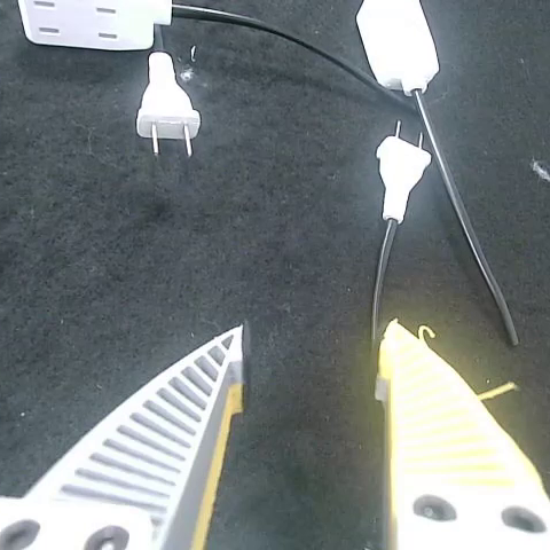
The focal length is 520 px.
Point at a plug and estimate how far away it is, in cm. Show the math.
Location: (166, 115)
Edges: (142, 100), (197, 111)
Span in the image = sqrt((197 - 142)^2 + (111 - 100)^2) = 56 px
Actual span: about 2.1 cm
Depth = focal length * actual span / span in the image = 520 * 2.1 / 56 = 19.5 cm
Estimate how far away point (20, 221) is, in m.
0.178
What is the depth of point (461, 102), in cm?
27.7
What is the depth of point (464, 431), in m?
0.098
